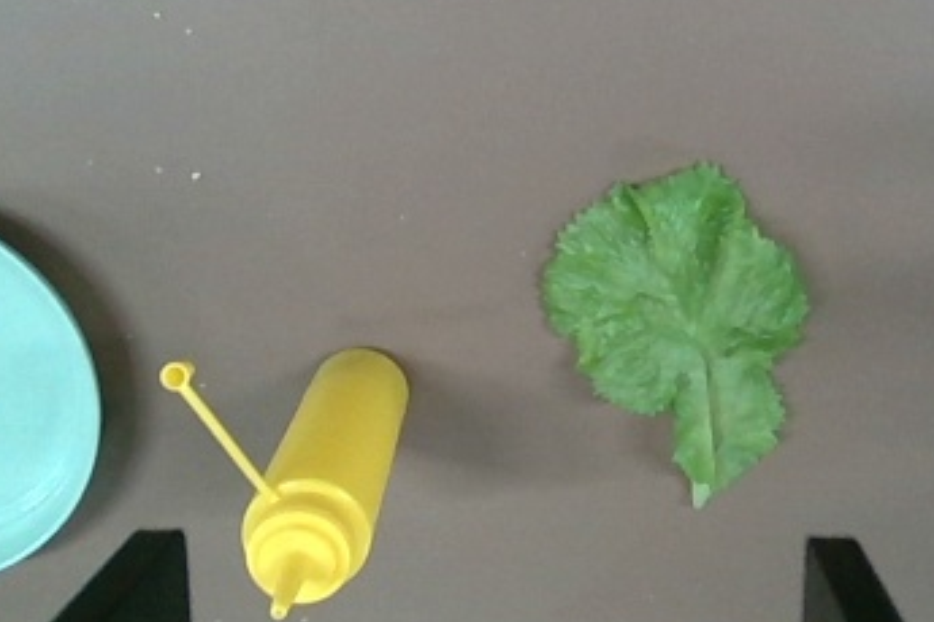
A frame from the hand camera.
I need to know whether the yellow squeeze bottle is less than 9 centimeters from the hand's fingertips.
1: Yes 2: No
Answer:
2
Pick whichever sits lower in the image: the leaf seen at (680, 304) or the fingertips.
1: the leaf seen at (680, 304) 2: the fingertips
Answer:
2
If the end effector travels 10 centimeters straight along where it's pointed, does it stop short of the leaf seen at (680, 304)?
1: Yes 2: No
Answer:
1
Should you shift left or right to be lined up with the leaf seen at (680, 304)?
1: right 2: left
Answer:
1
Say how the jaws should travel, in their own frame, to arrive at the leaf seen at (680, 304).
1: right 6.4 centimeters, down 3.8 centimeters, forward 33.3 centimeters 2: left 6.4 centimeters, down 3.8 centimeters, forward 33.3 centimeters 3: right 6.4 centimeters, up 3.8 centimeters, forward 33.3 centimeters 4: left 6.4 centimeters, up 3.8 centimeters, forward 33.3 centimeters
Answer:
1
